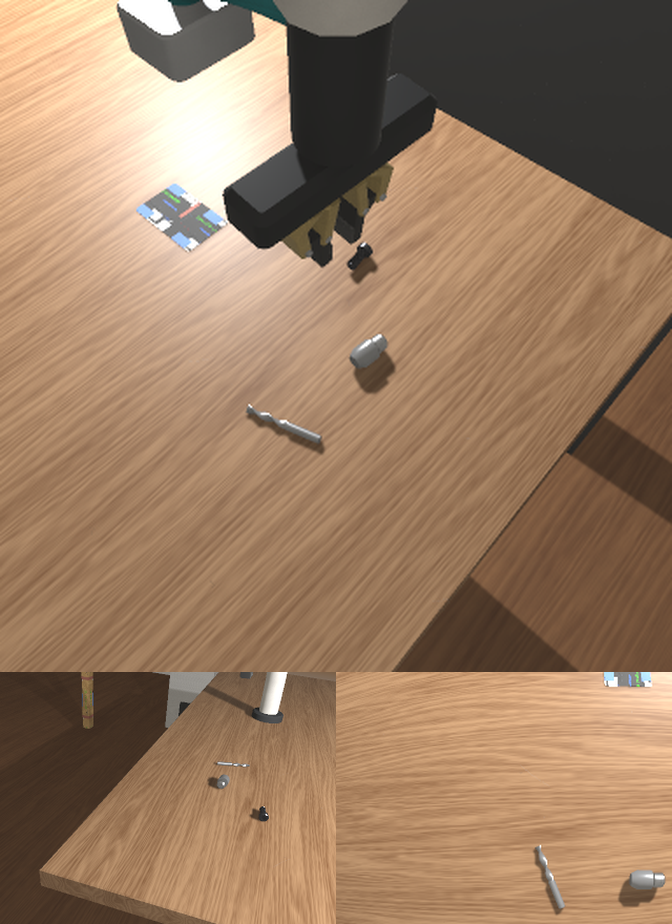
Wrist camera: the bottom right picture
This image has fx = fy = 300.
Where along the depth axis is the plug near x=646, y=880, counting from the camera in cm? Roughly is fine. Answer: 26 centimeters.
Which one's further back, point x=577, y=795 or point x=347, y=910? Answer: Point x=347, y=910.
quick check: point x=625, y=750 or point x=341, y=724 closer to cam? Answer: Point x=625, y=750.
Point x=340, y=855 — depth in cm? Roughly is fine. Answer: 36 centimeters.
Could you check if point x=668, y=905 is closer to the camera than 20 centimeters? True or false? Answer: False.
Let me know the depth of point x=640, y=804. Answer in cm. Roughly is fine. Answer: 29 centimeters.
